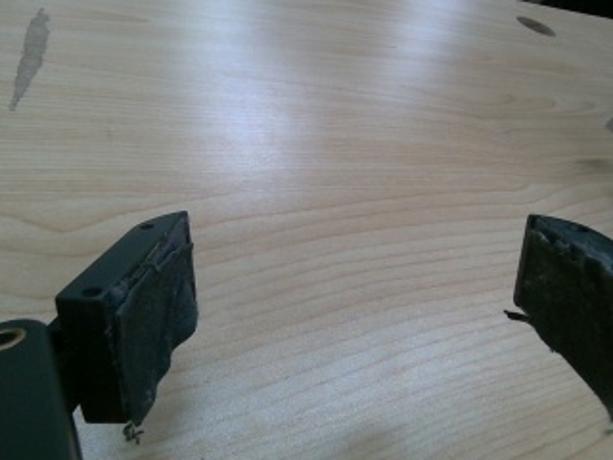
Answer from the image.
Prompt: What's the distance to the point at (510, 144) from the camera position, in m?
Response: 0.253 meters

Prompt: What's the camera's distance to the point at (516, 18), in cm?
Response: 46.6 centimeters

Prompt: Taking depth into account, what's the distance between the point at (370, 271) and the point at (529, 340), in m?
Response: 0.064 meters

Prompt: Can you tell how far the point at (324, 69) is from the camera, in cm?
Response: 25.6 centimeters

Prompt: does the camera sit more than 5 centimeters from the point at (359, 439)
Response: yes

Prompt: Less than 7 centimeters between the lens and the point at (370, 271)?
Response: no

